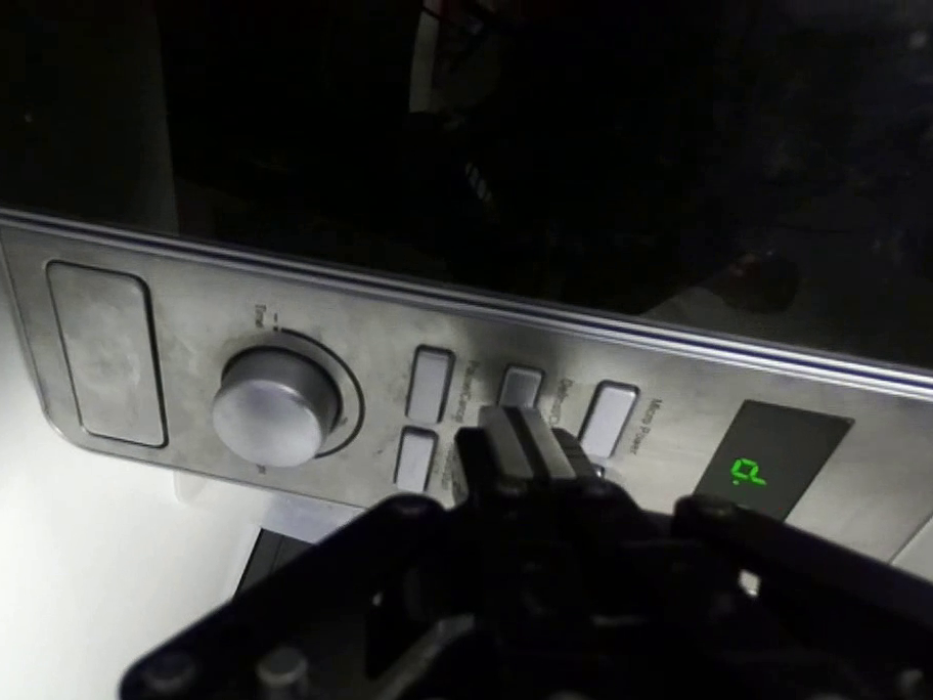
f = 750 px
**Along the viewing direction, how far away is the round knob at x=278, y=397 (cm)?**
The round knob at x=278, y=397 sits about 18.5 cm away.

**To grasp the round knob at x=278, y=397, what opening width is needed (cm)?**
2.9 cm, roughly.

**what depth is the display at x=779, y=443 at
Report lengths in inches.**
The display at x=779, y=443 sits about 6.9 in away.

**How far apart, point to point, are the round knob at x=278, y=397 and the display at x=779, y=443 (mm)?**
That's roughly 119 mm.

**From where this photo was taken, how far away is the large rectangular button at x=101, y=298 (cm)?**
About 19.0 cm from the camera.

